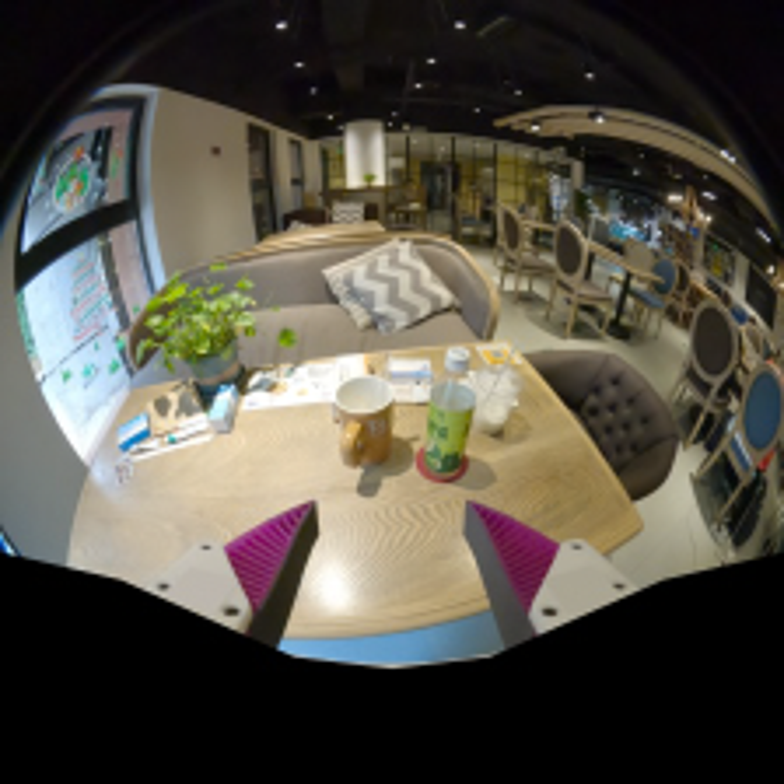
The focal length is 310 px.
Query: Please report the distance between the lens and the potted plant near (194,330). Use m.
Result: Looks like 0.536 m.
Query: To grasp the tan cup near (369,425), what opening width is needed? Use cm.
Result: I'd say 7.6 cm.
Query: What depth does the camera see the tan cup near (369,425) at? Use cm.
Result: 43.3 cm from the camera.
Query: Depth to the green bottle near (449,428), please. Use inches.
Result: Depth: 16.5 in.
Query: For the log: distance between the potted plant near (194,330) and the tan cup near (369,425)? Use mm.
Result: Approximately 437 mm.
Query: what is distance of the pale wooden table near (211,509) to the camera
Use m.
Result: Roughly 0.414 m from the viewpoint.
